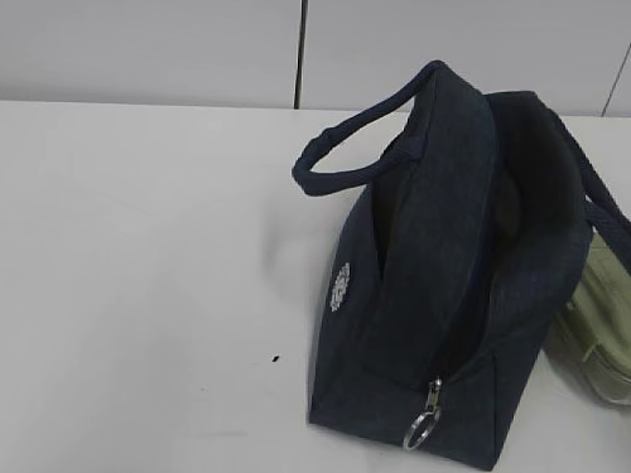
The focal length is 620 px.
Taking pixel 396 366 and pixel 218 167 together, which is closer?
pixel 396 366

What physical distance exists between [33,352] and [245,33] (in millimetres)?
404

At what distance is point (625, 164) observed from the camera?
719 mm

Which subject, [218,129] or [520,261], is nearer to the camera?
[520,261]

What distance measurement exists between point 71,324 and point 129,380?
0.231 feet

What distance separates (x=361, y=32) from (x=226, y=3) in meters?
0.153

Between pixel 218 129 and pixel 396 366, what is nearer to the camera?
pixel 396 366

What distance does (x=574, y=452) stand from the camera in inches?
17.03

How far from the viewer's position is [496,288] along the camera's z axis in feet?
1.024

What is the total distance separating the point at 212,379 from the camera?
1.476ft

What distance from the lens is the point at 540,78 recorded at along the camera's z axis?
0.765m

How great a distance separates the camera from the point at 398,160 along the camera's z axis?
1.138ft

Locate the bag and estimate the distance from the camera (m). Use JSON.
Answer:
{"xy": [456, 270], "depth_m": 0.318}

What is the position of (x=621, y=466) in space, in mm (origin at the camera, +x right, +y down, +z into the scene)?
(208, 156, 427)

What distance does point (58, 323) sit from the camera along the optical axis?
0.474 metres

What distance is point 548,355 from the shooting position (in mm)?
495

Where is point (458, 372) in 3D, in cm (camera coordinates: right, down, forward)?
(7.6, 7.2, 33.3)

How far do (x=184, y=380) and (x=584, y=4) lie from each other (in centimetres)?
60.0
